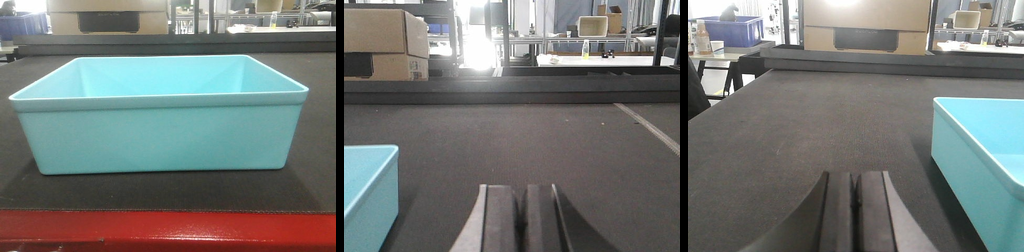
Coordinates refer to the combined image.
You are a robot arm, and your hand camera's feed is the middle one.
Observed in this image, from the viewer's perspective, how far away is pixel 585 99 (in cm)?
99.6

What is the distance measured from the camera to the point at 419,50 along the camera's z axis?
3.880ft

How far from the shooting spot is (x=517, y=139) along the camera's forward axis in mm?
699

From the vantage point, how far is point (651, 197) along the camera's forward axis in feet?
1.51

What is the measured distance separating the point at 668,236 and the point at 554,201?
1.145ft

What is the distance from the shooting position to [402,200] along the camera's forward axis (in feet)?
1.54

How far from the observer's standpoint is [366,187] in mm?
315

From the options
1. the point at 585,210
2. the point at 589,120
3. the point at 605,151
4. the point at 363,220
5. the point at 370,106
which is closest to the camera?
the point at 363,220

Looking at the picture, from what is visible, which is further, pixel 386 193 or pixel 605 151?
pixel 605 151

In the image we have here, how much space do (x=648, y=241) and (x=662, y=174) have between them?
19.4cm

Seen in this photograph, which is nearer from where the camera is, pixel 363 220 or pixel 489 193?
pixel 489 193

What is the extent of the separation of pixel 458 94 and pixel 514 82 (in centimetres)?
18.8

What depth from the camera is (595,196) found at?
1.538 feet

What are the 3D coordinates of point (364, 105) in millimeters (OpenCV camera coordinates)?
(-492, -68, 1050)

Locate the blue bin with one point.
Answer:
(349,201)

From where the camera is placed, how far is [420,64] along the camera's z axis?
1208 millimetres

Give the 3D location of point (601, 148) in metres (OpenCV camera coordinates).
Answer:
(0.185, 0.047, 0.641)

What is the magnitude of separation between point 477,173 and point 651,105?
2.132 feet
